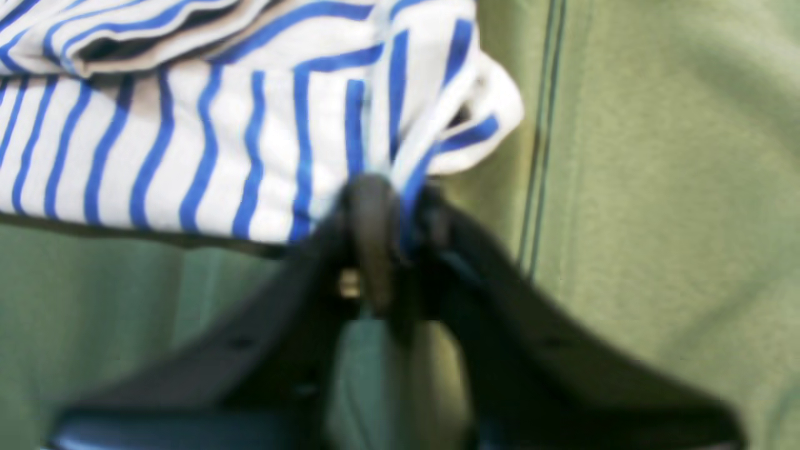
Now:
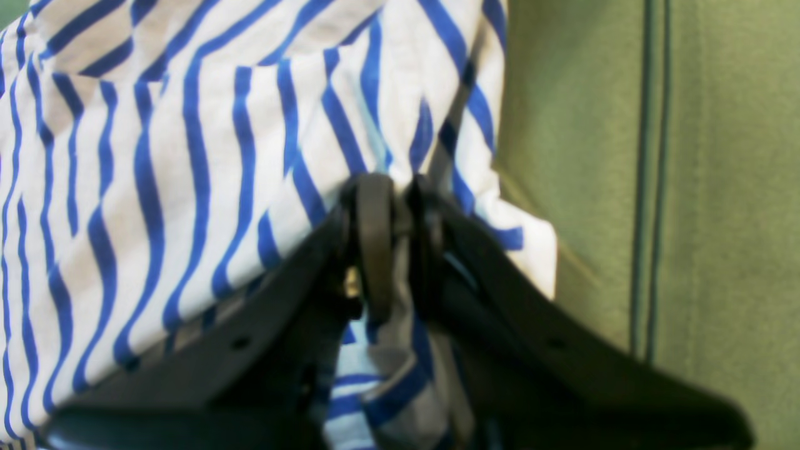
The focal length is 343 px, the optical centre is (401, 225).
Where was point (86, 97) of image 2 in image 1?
out of view
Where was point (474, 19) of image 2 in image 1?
out of view
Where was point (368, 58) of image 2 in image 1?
out of view
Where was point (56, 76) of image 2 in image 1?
out of view
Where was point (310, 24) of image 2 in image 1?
out of view
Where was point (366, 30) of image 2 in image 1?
out of view
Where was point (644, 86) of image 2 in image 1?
out of view
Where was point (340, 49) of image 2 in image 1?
out of view
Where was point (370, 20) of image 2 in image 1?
out of view
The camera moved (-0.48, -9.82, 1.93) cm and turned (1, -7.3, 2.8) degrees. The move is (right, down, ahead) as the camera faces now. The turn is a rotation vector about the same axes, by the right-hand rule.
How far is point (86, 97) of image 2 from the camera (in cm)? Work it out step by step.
Same point in image 1: out of view, so can't triangulate
Depth ≈ 15.5 cm
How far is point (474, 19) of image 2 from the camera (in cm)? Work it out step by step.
Same point in image 1: out of view, so can't triangulate
Depth ≈ 10.6 cm
